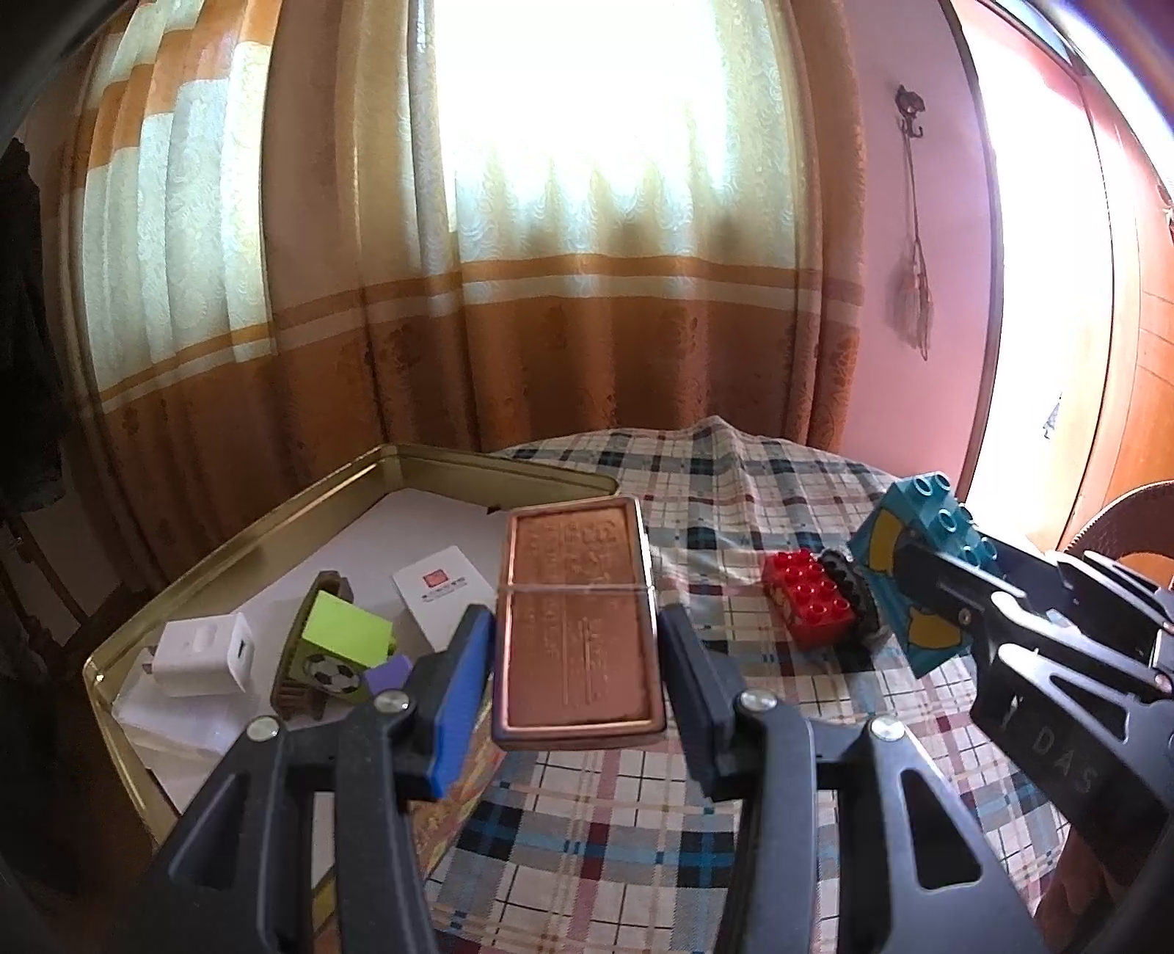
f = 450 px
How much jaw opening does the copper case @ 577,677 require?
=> Approximately 4.0 cm.
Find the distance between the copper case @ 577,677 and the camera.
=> Estimated at 10.1 cm.
